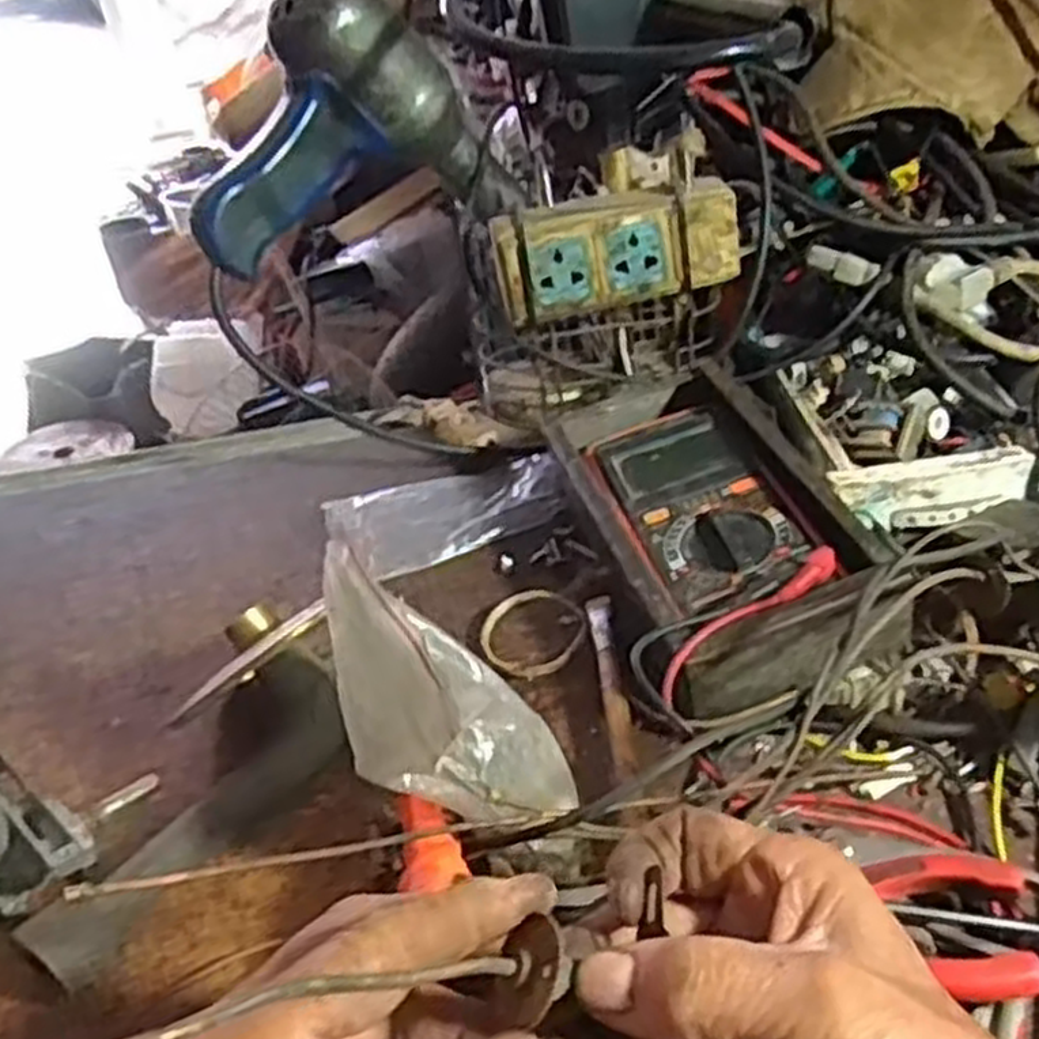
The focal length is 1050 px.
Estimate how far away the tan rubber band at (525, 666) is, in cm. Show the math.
Opposite edges: (477, 636), (586, 636)
True size ≈ 5.2 cm
Size in the image = 586 - 477 = 109 px
Depth = focal length × true size / size in the image = 1050 × 5.2 / 109 = 50.1 cm
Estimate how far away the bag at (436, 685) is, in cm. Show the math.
Opposite edges: (322, 580), (578, 805)
True size ≈ 12.3 cm
Size in the image = √((578 - 322)² + (805 - 580)²) = 341 px
Depth = focal length × true size / size in the image = 1050 × 12.3 / 341 = 37.9 cm
